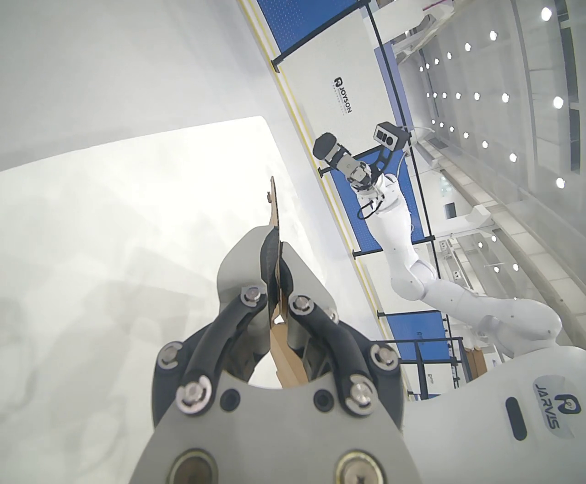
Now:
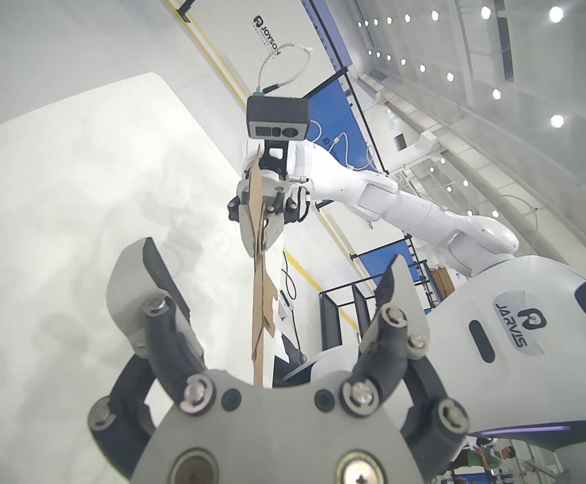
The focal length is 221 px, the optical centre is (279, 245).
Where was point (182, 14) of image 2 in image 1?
[274, 65]
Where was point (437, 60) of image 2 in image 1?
[501, 139]
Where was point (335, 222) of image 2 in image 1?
[369, 274]
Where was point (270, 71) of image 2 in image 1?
[338, 124]
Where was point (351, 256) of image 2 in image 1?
[378, 314]
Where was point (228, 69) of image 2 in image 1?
[301, 117]
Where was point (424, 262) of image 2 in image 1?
[459, 339]
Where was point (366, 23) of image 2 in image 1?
[434, 94]
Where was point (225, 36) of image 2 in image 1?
[306, 89]
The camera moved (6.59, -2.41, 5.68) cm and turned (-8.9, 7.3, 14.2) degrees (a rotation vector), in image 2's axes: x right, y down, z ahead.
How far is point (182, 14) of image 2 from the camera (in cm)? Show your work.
Match in image 1: (274, 65)
Lens distortion: too large to triangulate
Depth ≈ 205.1 cm
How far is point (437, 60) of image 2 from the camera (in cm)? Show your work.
Match in image 1: (501, 139)
Lens distortion: too large to triangulate
Depth ≈ 413.0 cm
